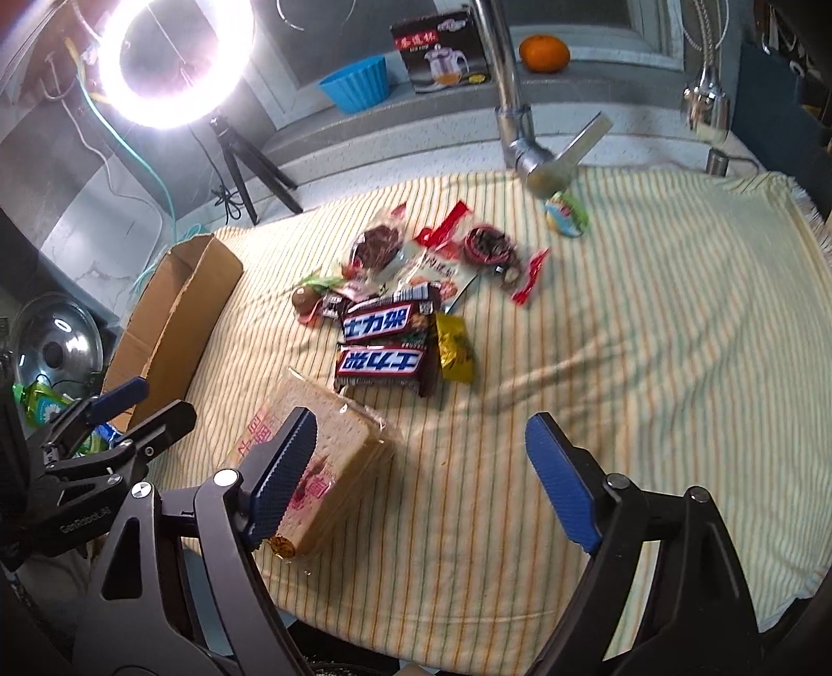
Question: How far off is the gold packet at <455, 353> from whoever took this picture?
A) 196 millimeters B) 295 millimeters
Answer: A

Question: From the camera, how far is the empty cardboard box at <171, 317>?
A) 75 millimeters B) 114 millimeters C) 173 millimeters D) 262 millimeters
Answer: D

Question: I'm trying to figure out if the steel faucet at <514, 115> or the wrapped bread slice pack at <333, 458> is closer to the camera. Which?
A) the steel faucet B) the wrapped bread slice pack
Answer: B

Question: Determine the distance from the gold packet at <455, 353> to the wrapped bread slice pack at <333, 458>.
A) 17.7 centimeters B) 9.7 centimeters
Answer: B

